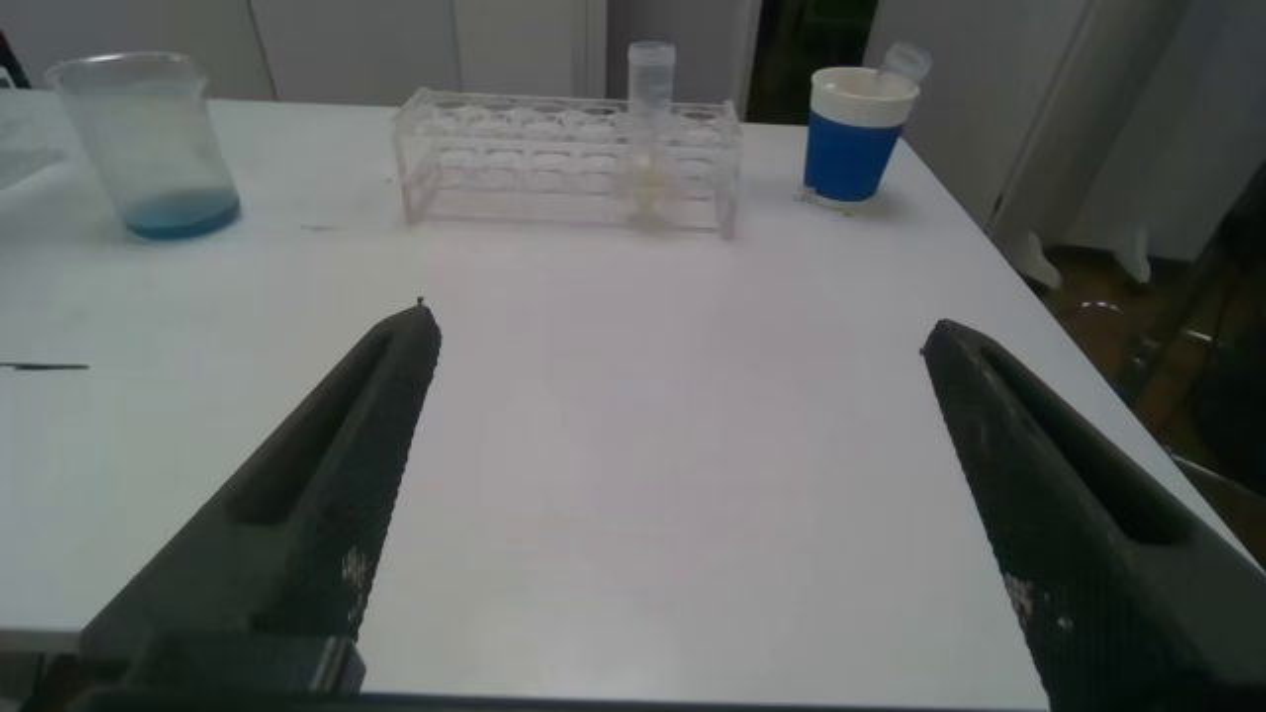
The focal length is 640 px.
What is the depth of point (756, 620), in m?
0.238
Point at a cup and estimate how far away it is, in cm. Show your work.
Pixel: (863, 105)
Edge pixels: (855, 202), (866, 68)
Apparent span = √((866 − 855)² + (202 − 68)²) = 134 px
Real span ≈ 10.3 cm
Depth = focal length × real span / apparent span = 640 × 10.3 / 134 = 49.2 cm
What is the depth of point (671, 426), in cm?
31.5
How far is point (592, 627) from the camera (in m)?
0.234
